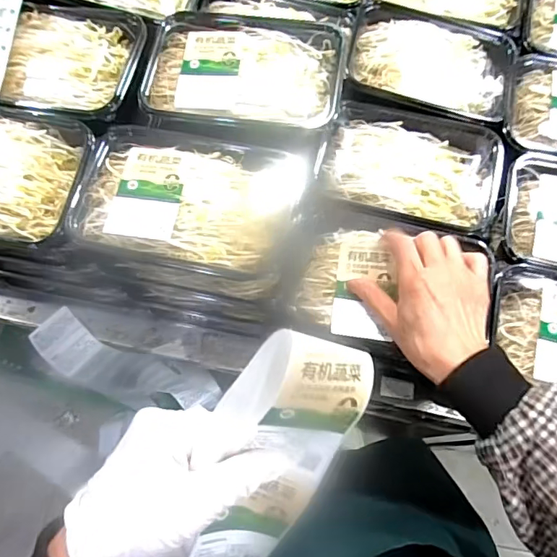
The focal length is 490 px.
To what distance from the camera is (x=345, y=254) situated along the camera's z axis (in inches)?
18.12

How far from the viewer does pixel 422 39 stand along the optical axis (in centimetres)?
55.4

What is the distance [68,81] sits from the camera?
1.533 feet

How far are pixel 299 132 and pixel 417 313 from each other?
0.661ft

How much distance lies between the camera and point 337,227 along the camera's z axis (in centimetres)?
48.4

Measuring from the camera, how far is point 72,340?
629 mm

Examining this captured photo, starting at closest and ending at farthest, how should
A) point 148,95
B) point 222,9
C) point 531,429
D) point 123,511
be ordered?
point 123,511 → point 531,429 → point 148,95 → point 222,9

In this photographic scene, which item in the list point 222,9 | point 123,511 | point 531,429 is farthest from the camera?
point 222,9

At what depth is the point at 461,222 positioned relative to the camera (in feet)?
1.608

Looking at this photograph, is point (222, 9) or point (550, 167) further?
point (222, 9)

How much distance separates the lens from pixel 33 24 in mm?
489

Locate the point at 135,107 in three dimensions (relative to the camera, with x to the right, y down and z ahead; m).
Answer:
(-0.132, -0.158, 0.455)

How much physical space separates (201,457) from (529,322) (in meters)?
0.325

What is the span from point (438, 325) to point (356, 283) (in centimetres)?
8.8

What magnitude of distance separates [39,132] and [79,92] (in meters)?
0.057

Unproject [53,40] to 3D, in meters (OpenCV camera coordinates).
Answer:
(-0.221, -0.233, 0.483)

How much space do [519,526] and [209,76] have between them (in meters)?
0.448

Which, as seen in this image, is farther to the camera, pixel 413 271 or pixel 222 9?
pixel 222 9

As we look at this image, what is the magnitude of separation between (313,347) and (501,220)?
1.070 ft

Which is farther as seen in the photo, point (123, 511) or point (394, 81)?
point (394, 81)

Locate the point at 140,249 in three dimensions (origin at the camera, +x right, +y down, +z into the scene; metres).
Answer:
(-0.113, -0.024, 0.405)

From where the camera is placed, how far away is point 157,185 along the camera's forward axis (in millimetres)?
417

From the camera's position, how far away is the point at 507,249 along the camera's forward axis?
472 millimetres
